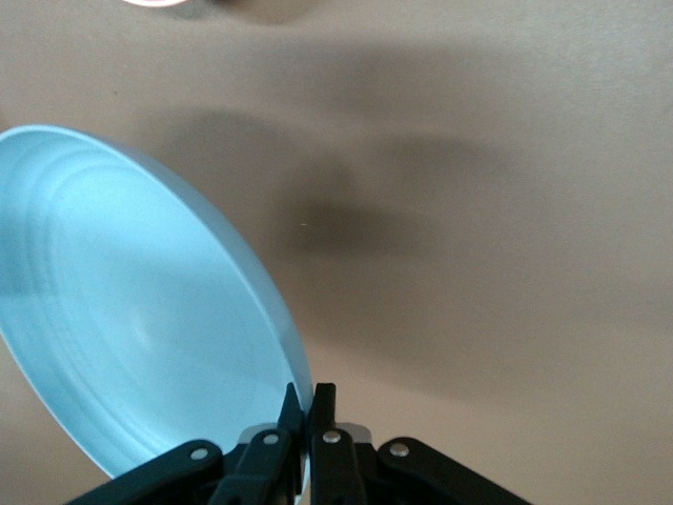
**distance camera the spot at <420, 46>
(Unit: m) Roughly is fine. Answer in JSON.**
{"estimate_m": 0.24}

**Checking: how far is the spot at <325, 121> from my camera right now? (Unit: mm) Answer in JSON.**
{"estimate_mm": 275}

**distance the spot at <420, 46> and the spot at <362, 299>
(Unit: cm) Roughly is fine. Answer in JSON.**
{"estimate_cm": 18}

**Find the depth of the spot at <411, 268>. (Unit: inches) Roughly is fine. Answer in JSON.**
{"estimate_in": 12}

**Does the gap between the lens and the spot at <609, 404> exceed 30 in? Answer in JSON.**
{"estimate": false}

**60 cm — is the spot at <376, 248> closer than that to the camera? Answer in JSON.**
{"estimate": true}

